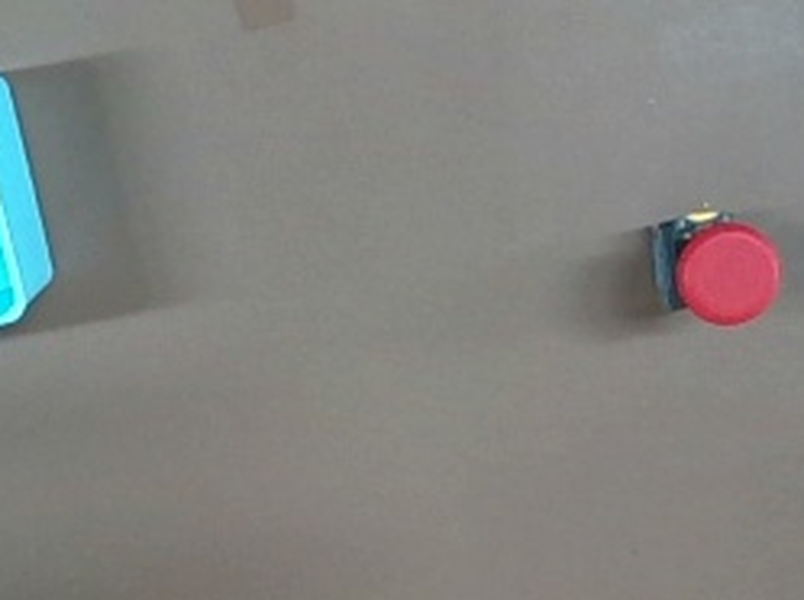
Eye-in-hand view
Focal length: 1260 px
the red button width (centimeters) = 4
